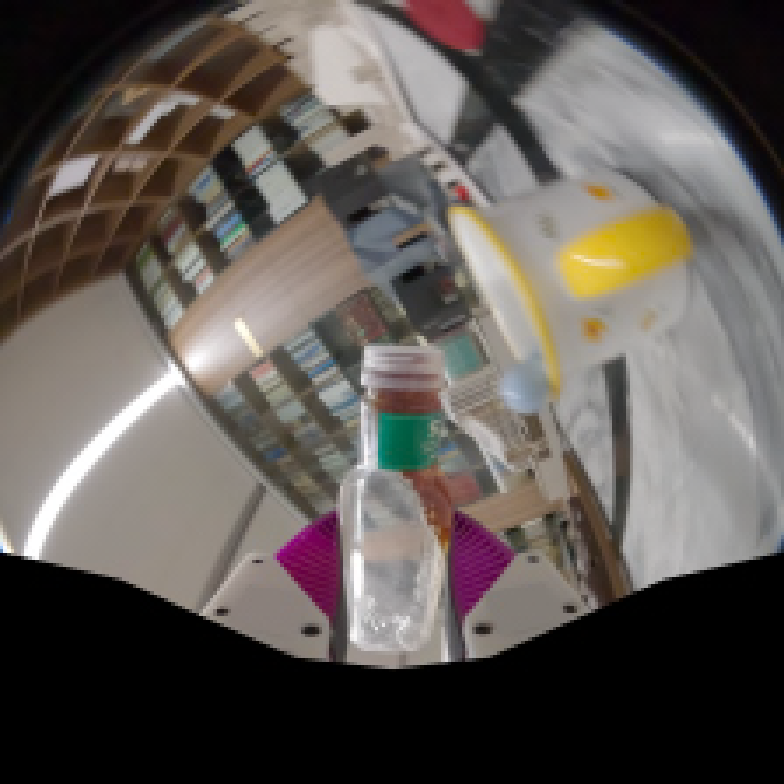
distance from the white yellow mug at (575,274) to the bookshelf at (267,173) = 2403mm.
